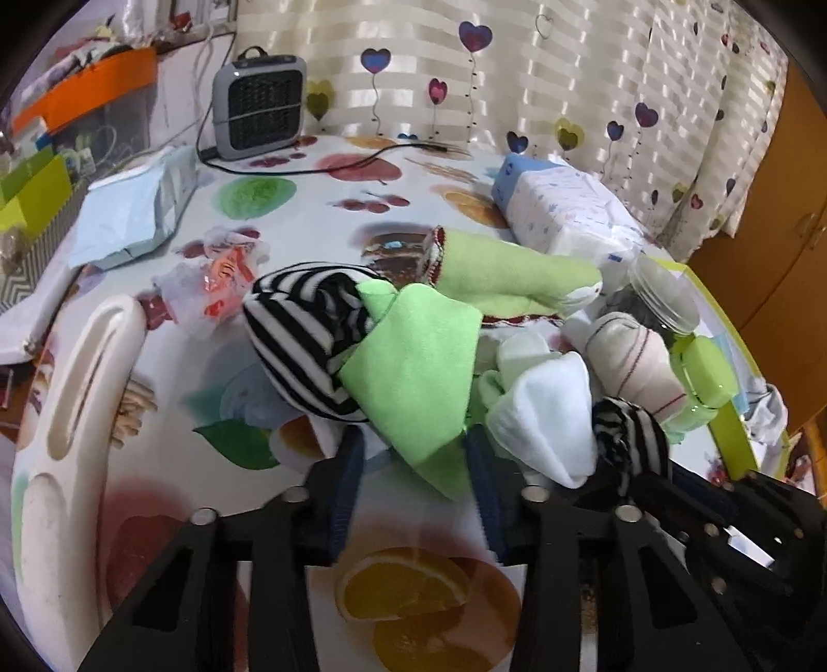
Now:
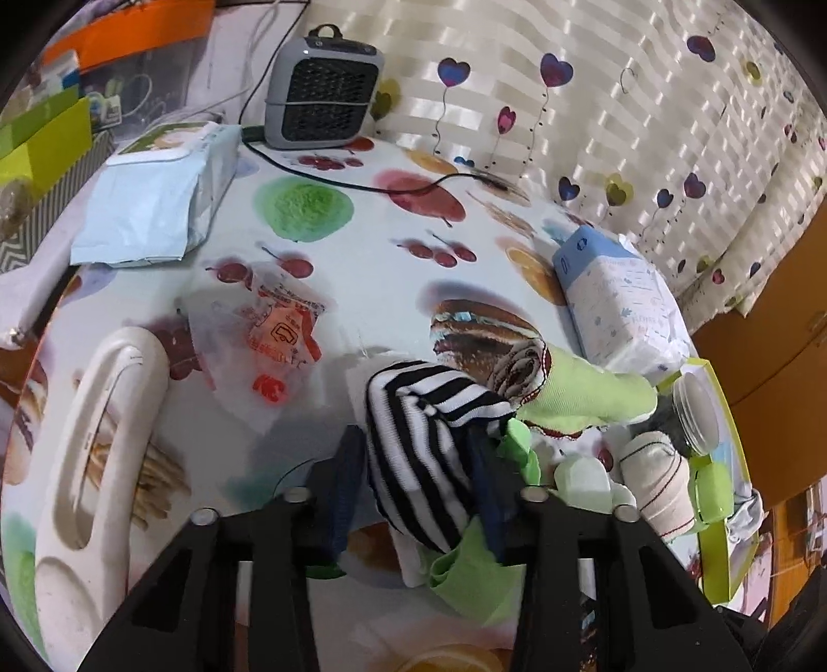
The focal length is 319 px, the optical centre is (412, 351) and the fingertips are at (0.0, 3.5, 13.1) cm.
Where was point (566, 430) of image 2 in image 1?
[499, 314]
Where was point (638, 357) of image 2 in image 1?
[579, 248]
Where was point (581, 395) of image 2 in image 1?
[489, 265]
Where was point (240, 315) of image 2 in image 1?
[197, 270]
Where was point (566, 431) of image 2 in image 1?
[501, 315]
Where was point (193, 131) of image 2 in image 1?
[153, 155]
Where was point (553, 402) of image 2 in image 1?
[461, 276]
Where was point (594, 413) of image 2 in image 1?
[518, 289]
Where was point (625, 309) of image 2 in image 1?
[551, 206]
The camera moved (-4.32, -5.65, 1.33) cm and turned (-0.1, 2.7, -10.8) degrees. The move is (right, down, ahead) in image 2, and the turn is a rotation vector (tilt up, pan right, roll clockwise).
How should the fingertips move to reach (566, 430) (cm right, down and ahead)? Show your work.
In image 1: (499, 314)
Lens distortion: too large to triangulate
Estimated depth ≈ 16.1 cm
Right of the camera ≈ 8.7 cm
Down from the camera ≈ 4.5 cm
Offset = (right, down, depth) - fingertips = (8.7, 4.5, 16.1) - (0.0, 3.5, 13.1) = (8.7, 1.0, 3.0) cm
Between the fingers? no
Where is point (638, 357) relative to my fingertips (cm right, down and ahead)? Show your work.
In image 1: (579, 248)
Lens distortion: too large to triangulate
Estimated depth ≈ 19.0 cm
Right of the camera ≈ 16.5 cm
Down from the camera ≈ 0.5 cm
Offset = (right, down, depth) - fingertips = (16.5, 0.5, 19.0) - (0.0, 3.5, 13.1) = (16.5, -3.0, 5.9) cm
Between the fingers? no
